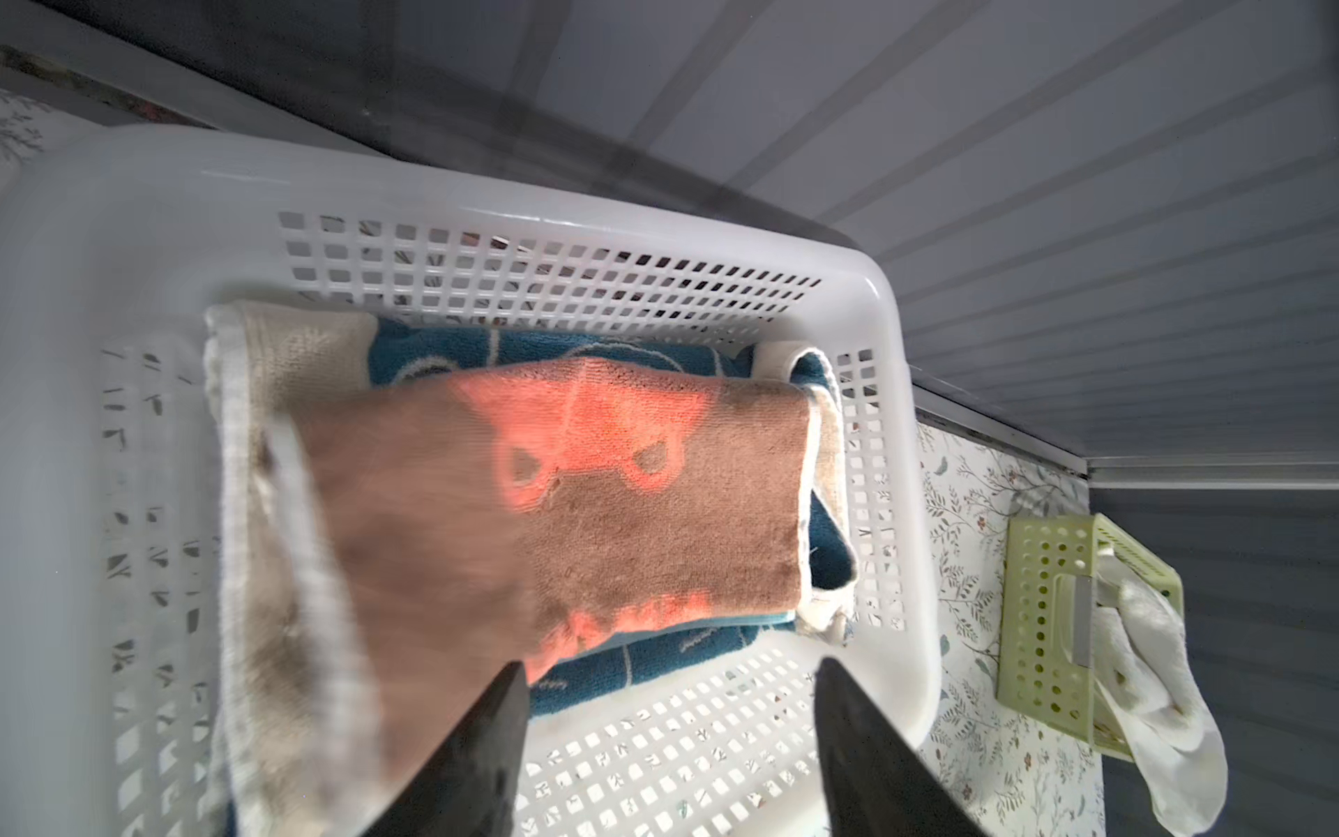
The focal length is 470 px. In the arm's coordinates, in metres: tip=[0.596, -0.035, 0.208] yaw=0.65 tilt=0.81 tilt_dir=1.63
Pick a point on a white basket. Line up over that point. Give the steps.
White basket: pixel (565, 213)
Spot straight below the gripper: (510, 595)
Error right in the image ≈ -0.001 m
Error up in the image ≈ 0.138 m
Image right, in the arm's axes = (cos(yaw), sin(yaw)) = (cos(0.65), sin(0.65)) = (0.796, 0.605)
Image up, in the arm's axes = (-sin(yaw), cos(yaw)) = (-0.605, 0.796)
Move = error right × image right + error up × image up = -0.001 × (0.796, 0.605) + 0.138 × (-0.605, 0.796) = (-0.084, 0.109) m
Target = tip + move = (0.596, -0.035) + (-0.084, 0.109) = (0.512, 0.074) m
Length of the move = √((-0.084)² + 0.109²) = 0.138 m
Lined up before moving (within 0.02 m)? 0.138 ≥ 0.02, so no
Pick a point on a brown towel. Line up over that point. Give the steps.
Brown towel: pixel (616, 522)
Spot straight below the gripper: (510, 595)
Error right in the image ≈ 0.053 m
Error up in the image ≈ 0.028 m
Image right, in the arm's axes = (cos(yaw), sin(yaw)) = (cos(0.65), sin(0.65)) = (0.796, 0.605)
Image up, in the arm's axes = (-sin(yaw), cos(yaw)) = (-0.605, 0.796)
Move = error right × image right + error up × image up = 0.053 × (0.796, 0.605) + 0.028 × (-0.605, 0.796) = (0.025, 0.054) m
Target = tip + move = (0.596, -0.035) + (0.025, 0.054) = (0.621, 0.019) m
Length of the move = √(0.025² + 0.054²) = 0.060 m
Lined up before moving (within 0.02 m)? 0.060 ≥ 0.02, so no
